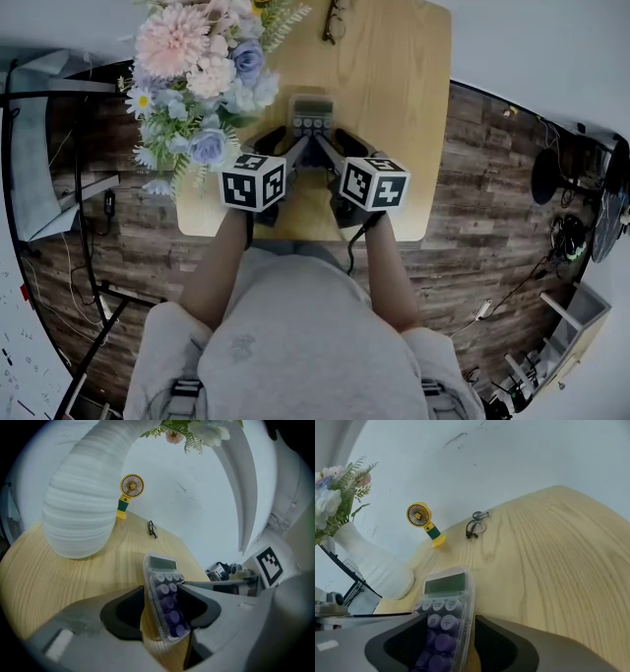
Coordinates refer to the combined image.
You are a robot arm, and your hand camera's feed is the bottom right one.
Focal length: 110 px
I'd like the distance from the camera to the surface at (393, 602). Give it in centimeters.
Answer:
19.1 cm
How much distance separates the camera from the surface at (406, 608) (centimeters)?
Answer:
15.8 cm
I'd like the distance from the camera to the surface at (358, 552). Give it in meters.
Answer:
0.134 m
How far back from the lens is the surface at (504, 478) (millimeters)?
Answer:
304 mm
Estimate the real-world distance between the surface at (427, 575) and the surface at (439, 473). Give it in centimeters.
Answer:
31.7 cm
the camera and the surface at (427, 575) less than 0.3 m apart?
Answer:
Yes
